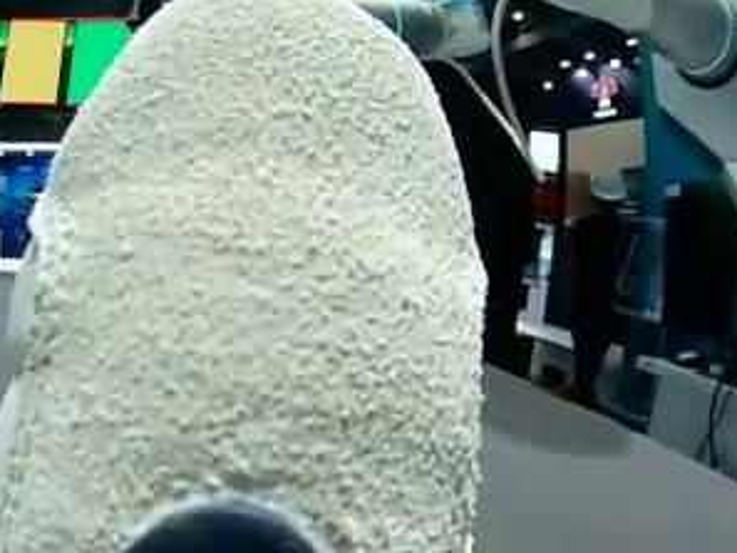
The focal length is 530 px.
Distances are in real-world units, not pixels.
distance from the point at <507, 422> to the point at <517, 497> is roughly 5 in
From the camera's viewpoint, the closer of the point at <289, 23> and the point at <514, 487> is the point at <289, 23>.
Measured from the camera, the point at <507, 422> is 14 in away.
